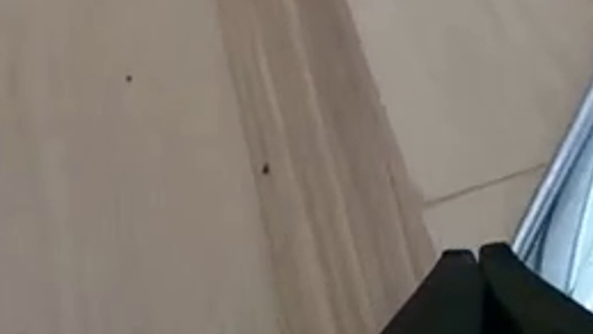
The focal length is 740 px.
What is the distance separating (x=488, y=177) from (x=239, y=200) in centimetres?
4.5

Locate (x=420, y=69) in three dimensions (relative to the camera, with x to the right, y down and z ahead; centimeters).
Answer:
(2.4, -1.9, 14.1)

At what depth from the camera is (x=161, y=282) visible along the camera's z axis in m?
0.132

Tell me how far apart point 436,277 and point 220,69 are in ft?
0.245

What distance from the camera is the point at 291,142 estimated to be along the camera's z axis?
0.457 feet

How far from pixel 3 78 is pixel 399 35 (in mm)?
82

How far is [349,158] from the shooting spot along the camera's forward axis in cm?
13.6

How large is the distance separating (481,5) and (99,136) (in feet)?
0.261

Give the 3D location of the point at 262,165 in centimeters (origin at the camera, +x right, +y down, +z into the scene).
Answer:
(-0.6, 0.0, 13.8)

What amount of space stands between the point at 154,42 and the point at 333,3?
3.7cm

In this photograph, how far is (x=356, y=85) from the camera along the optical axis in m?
0.142

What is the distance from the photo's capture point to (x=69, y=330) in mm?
132

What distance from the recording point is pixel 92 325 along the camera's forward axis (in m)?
0.132

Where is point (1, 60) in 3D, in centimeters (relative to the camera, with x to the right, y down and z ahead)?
(-6.0, -2.2, 16.3)

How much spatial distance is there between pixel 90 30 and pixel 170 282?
60 mm

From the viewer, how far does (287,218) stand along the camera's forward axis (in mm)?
132

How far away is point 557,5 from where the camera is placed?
141 millimetres

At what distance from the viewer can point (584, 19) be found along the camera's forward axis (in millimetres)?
138
